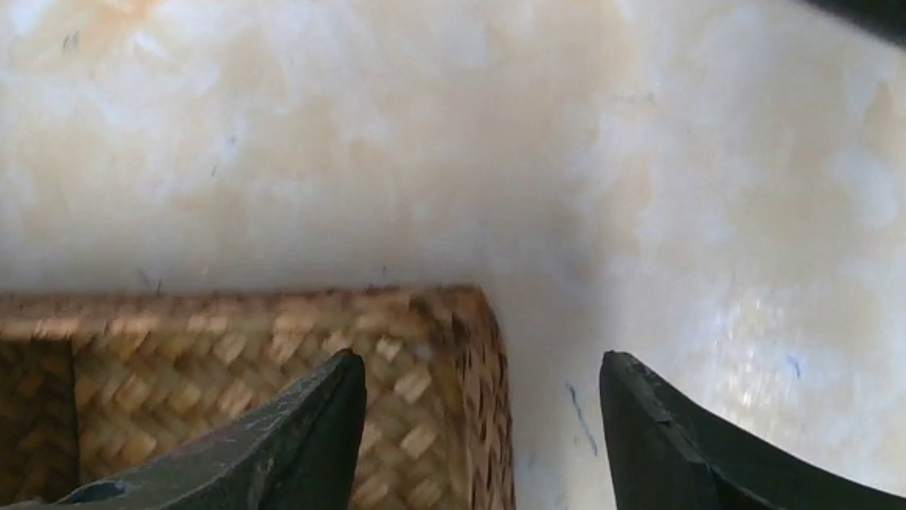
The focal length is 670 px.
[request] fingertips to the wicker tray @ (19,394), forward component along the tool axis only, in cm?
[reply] 2.6cm
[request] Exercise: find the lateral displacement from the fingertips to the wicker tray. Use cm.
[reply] left: 15.0cm
